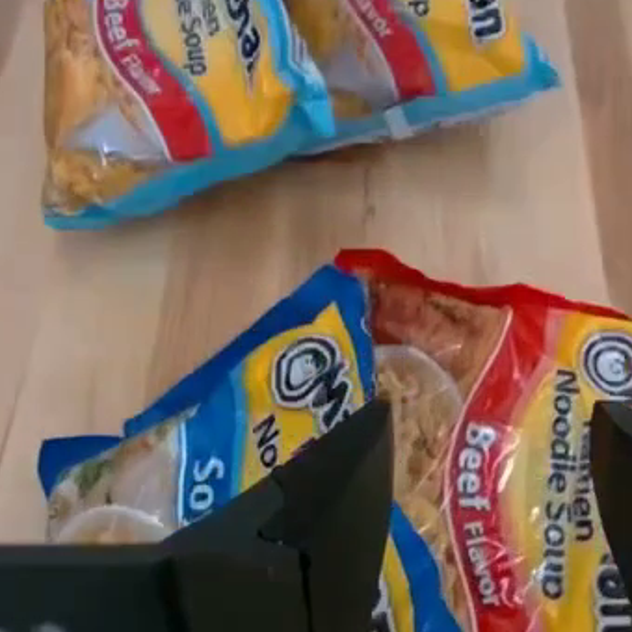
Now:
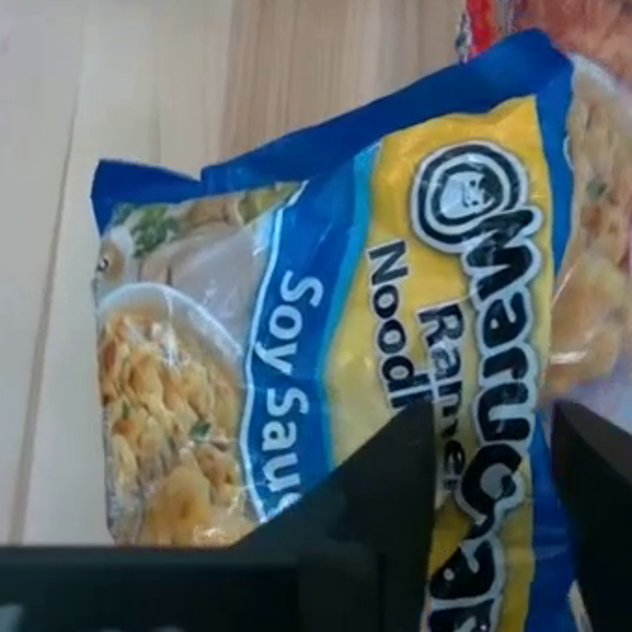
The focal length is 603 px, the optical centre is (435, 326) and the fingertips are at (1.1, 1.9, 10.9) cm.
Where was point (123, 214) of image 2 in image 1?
[65, 473]
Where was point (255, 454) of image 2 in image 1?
out of view
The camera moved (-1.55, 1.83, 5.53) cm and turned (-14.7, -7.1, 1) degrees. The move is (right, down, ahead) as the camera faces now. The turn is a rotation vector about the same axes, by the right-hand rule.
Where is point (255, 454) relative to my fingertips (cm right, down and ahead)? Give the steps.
Match in image 1: out of view, so can't triangulate
Estimated depth ≈ 11.3 cm
Right of the camera = (x − centre x) × depth ÷ focal length = (255 − 435) × 11.3 ÷ 603 = -3.4 cm
Down from the camera = (y − centre y) × depth ÷ focal length = (454 − 326) × 11.3 ÷ 603 = 2.4 cm
From the fingertips = (right, down, depth) − fingertips = (-3.4, 2.4, 11.3) − (1.1, 1.9, 10.9) = (-4.5, 0.5, 0.4) cm
Between the fingers? maybe
